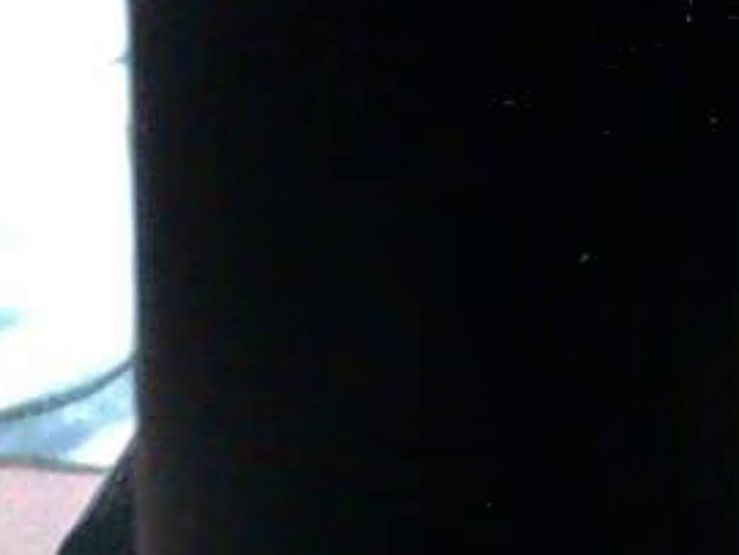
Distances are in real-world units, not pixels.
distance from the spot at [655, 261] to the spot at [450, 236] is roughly 0.011 meters
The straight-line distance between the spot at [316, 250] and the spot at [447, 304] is 0.008 meters.
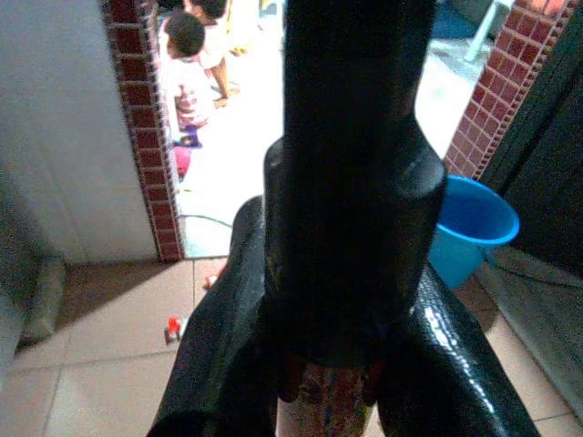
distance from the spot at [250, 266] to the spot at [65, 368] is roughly 0.913 meters
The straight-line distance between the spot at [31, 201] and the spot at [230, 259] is 0.940 meters.
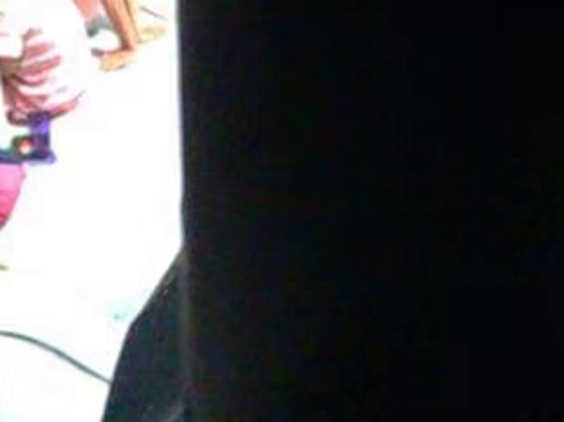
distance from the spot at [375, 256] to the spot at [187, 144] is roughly 0.018 meters
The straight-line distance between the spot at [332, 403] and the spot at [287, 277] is 0.013 meters.
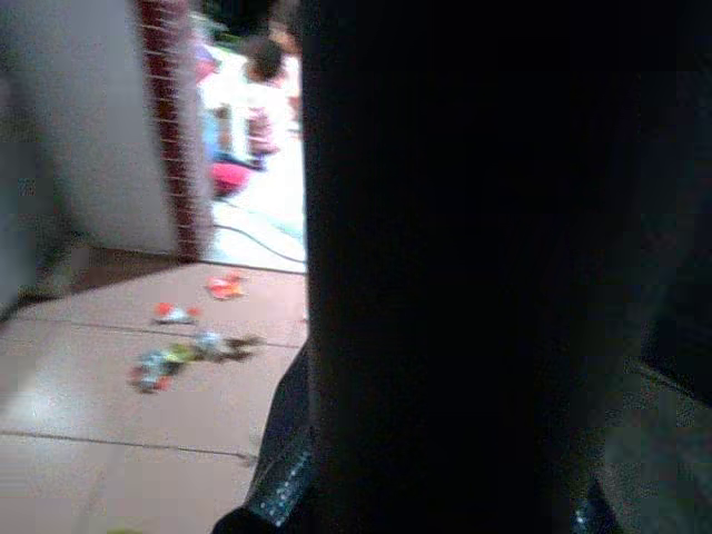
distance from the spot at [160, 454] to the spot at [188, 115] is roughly 0.728 meters
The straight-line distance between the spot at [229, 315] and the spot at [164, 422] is 0.297 meters.
